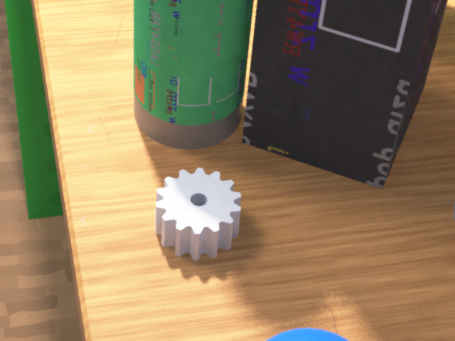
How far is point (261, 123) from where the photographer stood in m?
0.465

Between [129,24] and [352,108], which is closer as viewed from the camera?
[352,108]

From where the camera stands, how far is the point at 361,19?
407 mm

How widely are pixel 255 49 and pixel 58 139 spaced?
9.8 centimetres

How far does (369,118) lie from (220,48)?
0.066 meters

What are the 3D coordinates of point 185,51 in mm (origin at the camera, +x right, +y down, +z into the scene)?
(-16, -47, 433)

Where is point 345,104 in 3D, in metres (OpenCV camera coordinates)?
(0.047, -0.026, 0.440)

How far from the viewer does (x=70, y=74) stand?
501 mm

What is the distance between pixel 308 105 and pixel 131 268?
9.7cm

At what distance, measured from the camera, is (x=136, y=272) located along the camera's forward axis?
0.429m

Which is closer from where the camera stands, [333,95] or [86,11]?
[333,95]

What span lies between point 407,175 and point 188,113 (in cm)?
9.8

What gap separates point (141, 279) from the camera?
0.427 m

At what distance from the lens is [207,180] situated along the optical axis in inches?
17.35

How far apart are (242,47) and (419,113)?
0.100 m

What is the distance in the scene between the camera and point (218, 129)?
1.546 feet

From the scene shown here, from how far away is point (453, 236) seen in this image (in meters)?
0.451

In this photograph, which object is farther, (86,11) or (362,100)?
(86,11)

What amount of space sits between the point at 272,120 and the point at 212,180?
0.133 ft

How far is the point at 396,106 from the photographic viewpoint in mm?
430

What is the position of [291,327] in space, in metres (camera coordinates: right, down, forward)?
(0.024, 0.059, 0.416)
